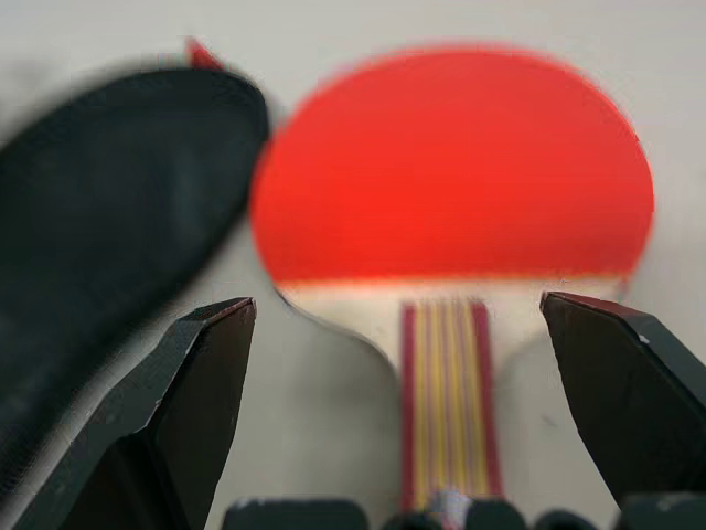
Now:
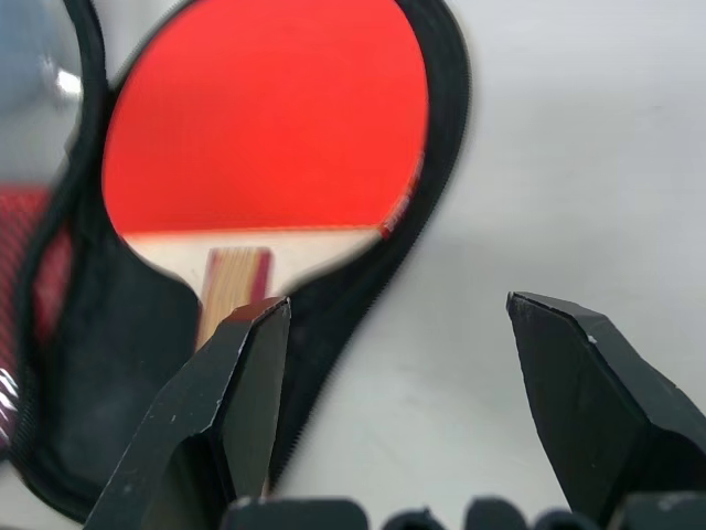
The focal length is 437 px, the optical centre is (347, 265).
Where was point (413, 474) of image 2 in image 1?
out of view
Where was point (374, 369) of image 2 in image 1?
hidden
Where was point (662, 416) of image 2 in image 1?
on the gripper
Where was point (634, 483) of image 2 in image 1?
on the gripper
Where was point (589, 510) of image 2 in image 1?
on the gripper
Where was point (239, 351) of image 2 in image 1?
on the gripper
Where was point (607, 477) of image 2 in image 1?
on the gripper
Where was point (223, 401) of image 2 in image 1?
on the gripper
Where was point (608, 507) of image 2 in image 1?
on the gripper
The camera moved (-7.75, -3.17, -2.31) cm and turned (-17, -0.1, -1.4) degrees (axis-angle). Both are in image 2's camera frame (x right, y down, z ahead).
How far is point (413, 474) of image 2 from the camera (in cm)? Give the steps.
Match in image 1: out of view, so can't triangulate
Depth ≈ 15.7 cm
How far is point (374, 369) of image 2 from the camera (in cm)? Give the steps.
Match in image 1: hidden, so can't triangulate
Depth ≈ 17.0 cm
